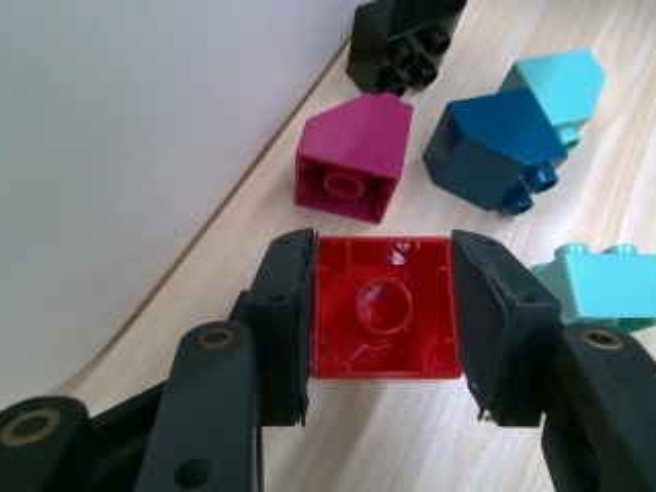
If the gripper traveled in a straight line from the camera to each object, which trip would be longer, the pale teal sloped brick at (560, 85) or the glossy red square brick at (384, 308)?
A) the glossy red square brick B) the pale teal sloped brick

B

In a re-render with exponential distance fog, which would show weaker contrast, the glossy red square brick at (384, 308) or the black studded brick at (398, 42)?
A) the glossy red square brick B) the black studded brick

B

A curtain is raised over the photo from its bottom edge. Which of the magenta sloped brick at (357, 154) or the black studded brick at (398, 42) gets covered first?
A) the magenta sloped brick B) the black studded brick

A

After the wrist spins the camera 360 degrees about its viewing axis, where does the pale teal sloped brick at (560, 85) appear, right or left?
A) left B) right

B

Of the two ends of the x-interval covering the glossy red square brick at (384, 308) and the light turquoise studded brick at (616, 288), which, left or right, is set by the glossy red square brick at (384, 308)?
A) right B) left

B

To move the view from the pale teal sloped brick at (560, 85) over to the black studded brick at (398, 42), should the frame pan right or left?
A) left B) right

A

